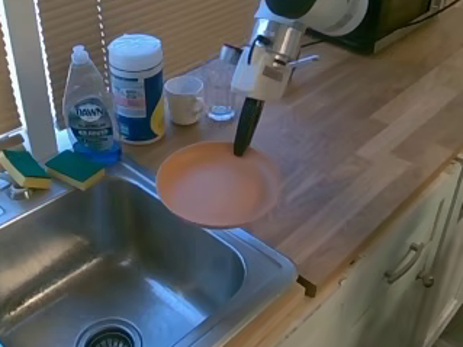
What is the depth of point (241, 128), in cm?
96.7
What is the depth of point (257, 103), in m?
0.954
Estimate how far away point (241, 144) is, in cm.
97.1
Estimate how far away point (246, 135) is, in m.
0.966
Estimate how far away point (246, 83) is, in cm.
87.8
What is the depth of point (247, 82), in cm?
87.8
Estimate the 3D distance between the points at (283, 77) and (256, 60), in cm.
16.7
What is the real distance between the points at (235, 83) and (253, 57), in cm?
4.7
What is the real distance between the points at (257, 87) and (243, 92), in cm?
3.3
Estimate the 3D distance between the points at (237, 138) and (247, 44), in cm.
15.8
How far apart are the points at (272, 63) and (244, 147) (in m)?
0.148
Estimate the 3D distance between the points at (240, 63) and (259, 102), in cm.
10.1
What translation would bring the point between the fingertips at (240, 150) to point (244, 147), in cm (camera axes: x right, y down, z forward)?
0.6, -0.6, -1.2
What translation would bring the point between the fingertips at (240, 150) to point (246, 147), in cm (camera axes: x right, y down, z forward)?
0.8, -0.6, -1.3
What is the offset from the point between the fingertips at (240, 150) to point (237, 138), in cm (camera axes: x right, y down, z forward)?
-0.6, -2.0, -0.8
